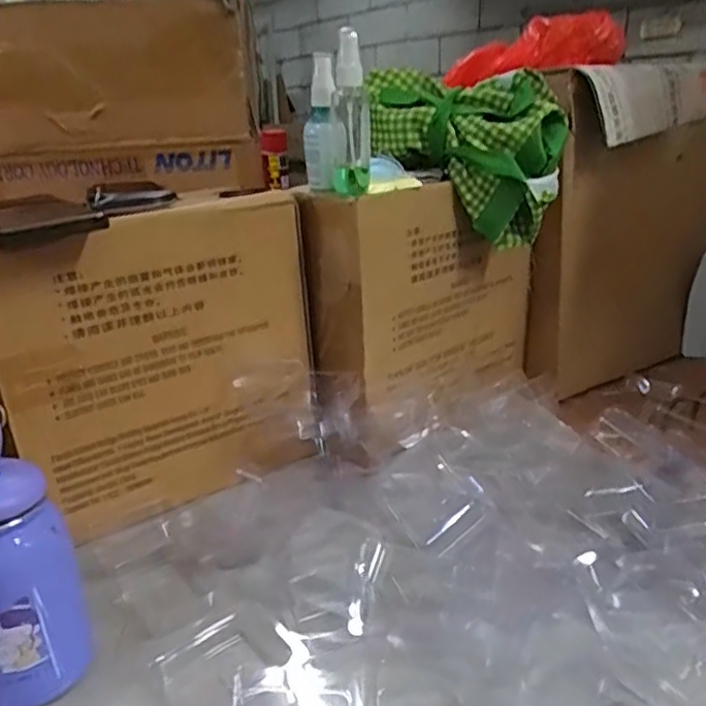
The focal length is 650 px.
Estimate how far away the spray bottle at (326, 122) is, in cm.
61.4
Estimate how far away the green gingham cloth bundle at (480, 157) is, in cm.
67.6
